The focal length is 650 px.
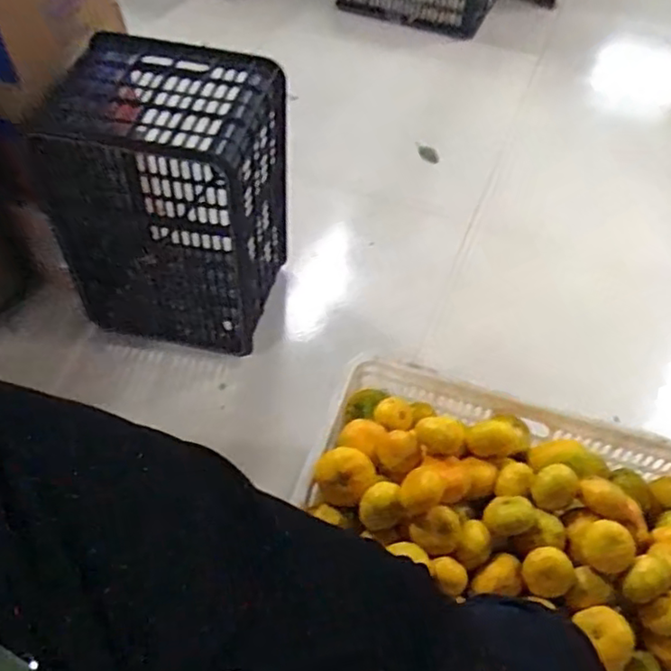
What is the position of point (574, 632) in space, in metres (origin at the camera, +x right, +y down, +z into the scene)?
(0.196, 0.244, 0.533)

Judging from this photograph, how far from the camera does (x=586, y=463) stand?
2.642 feet

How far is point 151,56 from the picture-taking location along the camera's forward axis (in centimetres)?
94.2

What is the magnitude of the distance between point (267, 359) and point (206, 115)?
467 millimetres

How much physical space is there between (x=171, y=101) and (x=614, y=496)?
78.8 cm

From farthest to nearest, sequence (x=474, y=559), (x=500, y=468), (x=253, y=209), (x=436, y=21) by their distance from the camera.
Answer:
(x=436, y=21), (x=253, y=209), (x=500, y=468), (x=474, y=559)

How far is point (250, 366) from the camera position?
3.895 ft

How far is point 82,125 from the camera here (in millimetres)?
910

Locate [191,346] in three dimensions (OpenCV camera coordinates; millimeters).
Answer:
(-266, 21, 1197)

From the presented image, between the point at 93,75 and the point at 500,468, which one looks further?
the point at 93,75

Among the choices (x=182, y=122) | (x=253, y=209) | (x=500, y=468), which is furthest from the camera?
(x=253, y=209)

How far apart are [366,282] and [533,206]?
394mm

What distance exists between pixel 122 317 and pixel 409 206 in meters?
0.85

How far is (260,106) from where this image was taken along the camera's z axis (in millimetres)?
949

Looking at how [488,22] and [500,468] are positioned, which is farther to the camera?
[488,22]

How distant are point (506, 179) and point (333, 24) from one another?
0.68 m

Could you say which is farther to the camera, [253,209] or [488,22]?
[488,22]

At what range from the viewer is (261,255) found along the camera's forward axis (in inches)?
45.96

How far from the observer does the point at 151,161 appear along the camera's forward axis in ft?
2.87

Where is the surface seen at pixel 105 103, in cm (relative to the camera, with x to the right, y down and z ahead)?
(-34.1, -34.3, 95.9)

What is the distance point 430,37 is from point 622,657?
1747 millimetres

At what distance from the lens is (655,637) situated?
2.383 feet

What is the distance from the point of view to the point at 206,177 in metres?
0.88
